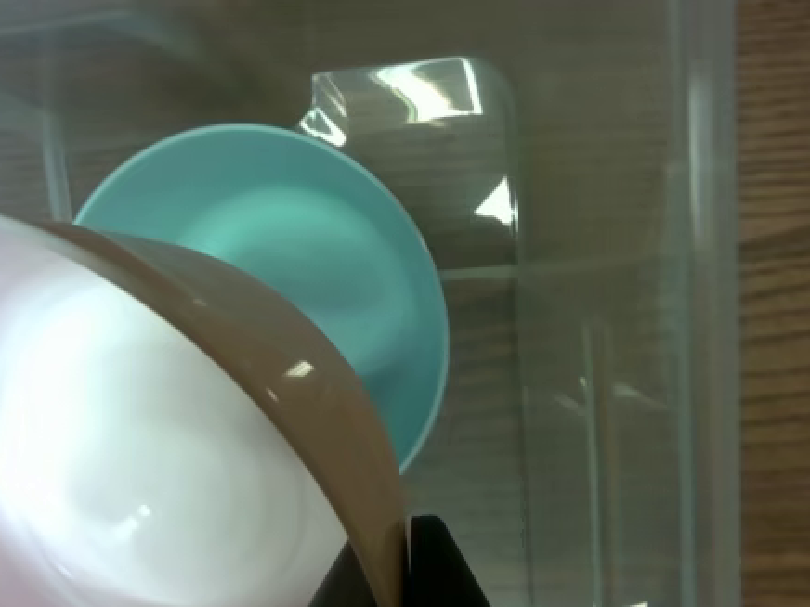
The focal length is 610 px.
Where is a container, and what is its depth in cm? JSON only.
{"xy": [534, 114], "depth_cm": 21.0}
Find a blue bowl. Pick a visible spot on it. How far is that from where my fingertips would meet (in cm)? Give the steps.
Where the fingertips would meet: pixel (392, 553), depth ≈ 9.5 cm
Blue bowl: pixel (244, 193), depth ≈ 18.4 cm
Ahead = object depth - fingertip depth = 18.4 - 9.5 = 8.9 cm
Right of the fingertips ≈ -4.5 cm
Down from the fingertips ≈ -7.7 cm
Distance = √(ahead² + right² + down²) = √(8.9² + (-4.5)² + (-7.7)²) = 12.6 cm
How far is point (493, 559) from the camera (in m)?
0.23
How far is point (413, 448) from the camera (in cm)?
17.1
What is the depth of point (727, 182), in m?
0.20
